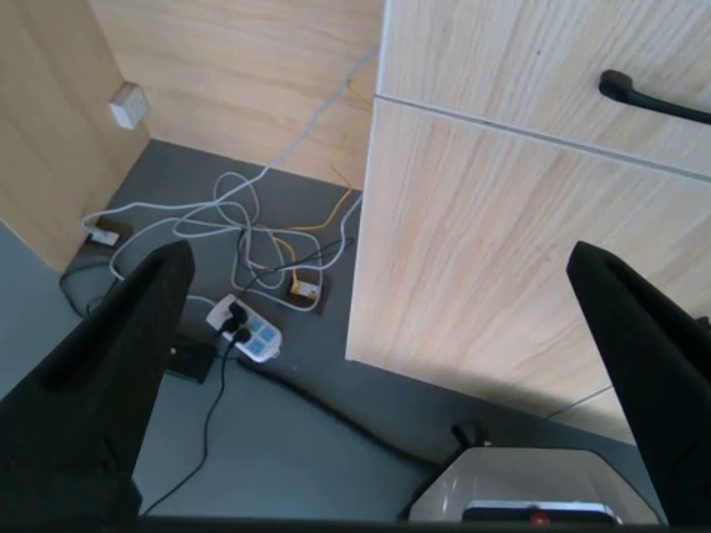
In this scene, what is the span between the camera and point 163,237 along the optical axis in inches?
46.10

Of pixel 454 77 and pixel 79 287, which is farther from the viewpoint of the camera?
pixel 79 287

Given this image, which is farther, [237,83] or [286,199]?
[286,199]

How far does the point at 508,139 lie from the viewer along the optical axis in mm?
404

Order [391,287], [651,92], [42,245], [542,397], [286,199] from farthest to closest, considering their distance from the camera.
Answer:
[286,199] > [42,245] > [542,397] > [391,287] > [651,92]

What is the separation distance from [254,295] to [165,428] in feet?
1.09

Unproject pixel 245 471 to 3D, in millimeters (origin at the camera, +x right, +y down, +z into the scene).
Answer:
(-215, 401, 942)

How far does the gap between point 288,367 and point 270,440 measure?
15.2cm

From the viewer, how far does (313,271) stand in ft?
3.74

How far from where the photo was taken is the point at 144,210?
118.5 cm

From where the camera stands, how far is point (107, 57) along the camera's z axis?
106.6 centimetres

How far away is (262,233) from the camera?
1180 mm

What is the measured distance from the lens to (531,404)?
3.147 ft

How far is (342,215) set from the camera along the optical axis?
121.0cm

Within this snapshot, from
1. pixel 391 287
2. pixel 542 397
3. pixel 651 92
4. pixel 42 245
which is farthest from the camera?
pixel 42 245

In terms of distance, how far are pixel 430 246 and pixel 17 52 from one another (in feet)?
2.75

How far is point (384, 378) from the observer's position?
1.04m

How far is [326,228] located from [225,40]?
1.512 feet

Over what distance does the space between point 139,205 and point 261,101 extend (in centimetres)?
40.3

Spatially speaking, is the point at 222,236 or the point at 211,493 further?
the point at 222,236

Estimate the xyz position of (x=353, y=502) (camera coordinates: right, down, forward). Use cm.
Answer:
(-0.4, 45.5, 93.0)

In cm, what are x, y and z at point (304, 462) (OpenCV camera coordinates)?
(-10.1, 38.9, 95.7)

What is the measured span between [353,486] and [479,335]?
0.43 m
